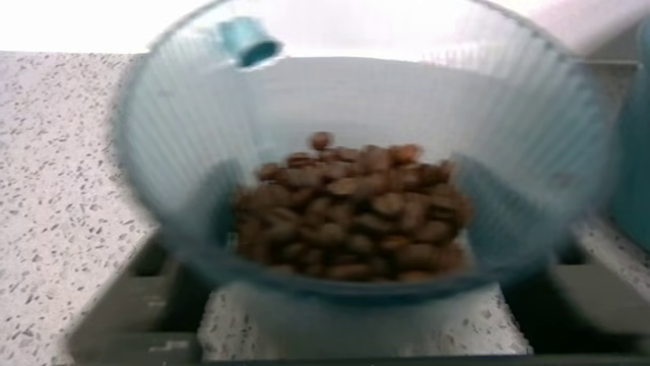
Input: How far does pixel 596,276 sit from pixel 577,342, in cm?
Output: 1.8
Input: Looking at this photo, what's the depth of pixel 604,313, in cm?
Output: 6.8
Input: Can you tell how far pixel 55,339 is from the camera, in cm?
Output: 13.2
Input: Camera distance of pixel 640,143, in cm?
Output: 12.1
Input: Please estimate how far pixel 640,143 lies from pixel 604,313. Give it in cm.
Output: 9.0
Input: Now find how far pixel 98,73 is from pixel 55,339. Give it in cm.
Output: 19.9
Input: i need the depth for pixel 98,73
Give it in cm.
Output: 25.1
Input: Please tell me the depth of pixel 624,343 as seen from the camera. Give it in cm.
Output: 6.4
